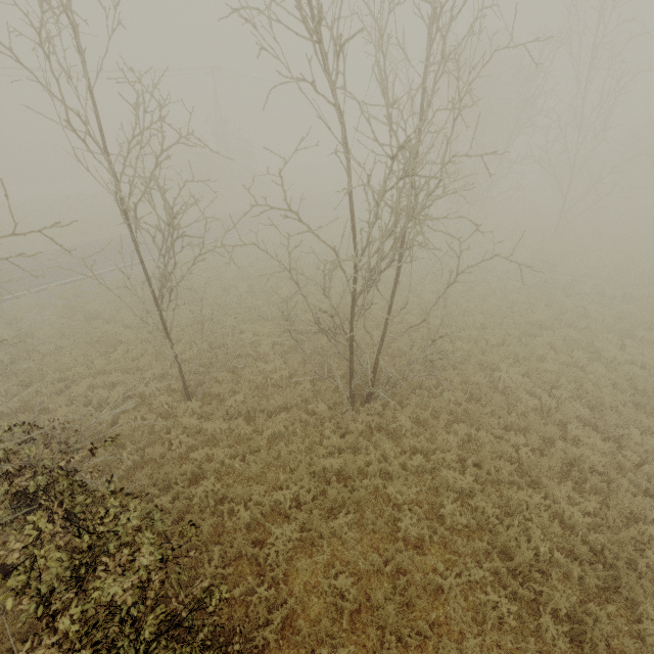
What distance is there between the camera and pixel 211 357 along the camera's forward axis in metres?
11.9

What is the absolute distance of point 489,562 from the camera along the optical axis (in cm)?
632

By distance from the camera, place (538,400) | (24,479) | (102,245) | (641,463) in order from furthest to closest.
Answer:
(102,245), (538,400), (641,463), (24,479)

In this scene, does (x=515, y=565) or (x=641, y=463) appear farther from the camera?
(x=641, y=463)

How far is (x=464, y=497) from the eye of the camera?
7406 mm

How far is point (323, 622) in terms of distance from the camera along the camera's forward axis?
522 centimetres

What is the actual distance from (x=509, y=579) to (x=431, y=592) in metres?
1.45

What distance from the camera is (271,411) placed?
31.3ft

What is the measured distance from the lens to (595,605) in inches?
226

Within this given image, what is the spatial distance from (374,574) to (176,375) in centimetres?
788

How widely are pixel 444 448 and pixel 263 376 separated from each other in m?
5.77

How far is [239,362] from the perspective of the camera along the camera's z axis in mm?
11297

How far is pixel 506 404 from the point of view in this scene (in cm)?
984

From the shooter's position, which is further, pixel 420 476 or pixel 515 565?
pixel 420 476

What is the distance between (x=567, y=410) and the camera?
29.6ft

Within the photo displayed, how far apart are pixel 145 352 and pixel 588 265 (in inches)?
919

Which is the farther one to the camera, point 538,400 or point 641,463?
point 538,400

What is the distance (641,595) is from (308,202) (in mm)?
33764

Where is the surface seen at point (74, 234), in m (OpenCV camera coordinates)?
(-19.24, -7.03, 24.88)

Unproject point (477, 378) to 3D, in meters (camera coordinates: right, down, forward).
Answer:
(4.67, 1.60, 10.14)

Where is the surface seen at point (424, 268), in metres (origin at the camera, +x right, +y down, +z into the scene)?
(5.44, -3.27, 18.22)

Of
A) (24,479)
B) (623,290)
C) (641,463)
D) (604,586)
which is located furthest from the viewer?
(623,290)
